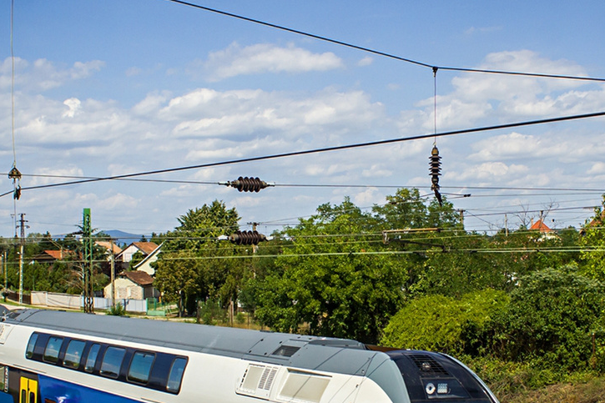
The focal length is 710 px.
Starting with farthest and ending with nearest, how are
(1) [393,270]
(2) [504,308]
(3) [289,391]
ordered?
1. (1) [393,270]
2. (2) [504,308]
3. (3) [289,391]

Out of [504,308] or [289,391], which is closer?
[289,391]

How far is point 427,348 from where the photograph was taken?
2946cm

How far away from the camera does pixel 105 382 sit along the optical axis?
1377 centimetres

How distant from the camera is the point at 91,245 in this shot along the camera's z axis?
3434 centimetres

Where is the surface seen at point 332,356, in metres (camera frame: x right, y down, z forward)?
(0.43, 2.19, 9.69)

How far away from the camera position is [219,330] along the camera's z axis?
41.8 feet

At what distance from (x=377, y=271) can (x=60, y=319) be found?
73.0 feet

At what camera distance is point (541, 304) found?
27.1m

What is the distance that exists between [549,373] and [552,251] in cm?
900

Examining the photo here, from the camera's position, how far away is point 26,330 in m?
17.7

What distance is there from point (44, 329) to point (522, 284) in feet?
62.5

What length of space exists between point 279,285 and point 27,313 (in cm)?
1997

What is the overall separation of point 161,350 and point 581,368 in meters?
18.4

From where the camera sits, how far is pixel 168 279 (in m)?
66.5

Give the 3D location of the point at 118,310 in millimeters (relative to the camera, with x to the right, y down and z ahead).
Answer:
(-13811, 8441, 54031)

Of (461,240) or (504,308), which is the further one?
(461,240)

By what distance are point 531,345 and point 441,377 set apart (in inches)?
817

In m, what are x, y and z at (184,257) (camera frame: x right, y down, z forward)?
(-7.82, 3.91, 48.05)

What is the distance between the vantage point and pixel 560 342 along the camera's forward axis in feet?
86.3

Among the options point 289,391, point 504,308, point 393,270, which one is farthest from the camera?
point 393,270

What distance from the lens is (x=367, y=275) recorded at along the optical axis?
37.1 m
